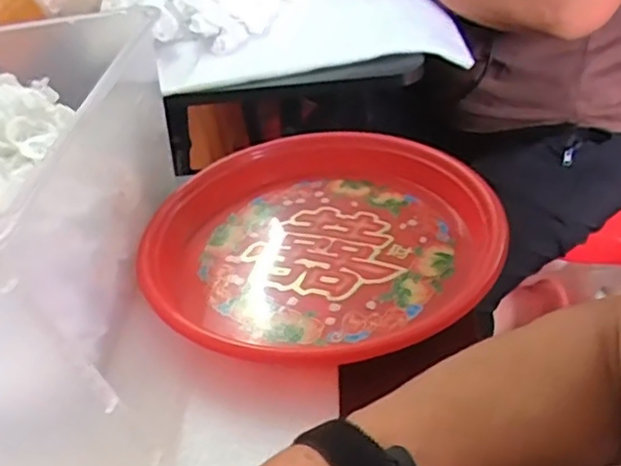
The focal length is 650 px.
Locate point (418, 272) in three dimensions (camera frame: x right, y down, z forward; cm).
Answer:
(7.1, 2.6, 42.6)

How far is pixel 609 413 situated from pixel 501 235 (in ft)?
0.494

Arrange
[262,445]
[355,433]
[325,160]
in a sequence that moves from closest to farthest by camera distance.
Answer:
[355,433] → [262,445] → [325,160]

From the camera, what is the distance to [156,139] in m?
0.487

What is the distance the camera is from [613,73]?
0.749 meters

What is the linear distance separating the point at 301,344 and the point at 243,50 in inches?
17.33

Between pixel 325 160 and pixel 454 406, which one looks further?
pixel 325 160

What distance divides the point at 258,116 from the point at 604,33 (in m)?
0.404

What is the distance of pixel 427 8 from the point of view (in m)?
0.756

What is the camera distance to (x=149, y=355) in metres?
0.384

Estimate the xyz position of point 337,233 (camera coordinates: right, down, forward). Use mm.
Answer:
(19, 0, 469)

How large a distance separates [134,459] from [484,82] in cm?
64.1

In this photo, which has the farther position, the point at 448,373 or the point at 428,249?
the point at 428,249

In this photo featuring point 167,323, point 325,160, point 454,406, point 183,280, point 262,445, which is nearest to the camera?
point 454,406

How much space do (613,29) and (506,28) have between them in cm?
11.9

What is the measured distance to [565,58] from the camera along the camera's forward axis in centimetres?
76.6

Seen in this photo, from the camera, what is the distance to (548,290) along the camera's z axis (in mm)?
1047

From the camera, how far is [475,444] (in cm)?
26.6

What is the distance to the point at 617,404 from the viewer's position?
29.8 cm

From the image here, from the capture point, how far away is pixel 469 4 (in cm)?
72.8

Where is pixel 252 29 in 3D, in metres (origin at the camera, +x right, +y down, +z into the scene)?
(-0.069, -0.241, 0.770)

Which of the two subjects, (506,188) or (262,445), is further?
(506,188)

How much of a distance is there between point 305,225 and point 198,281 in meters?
0.091
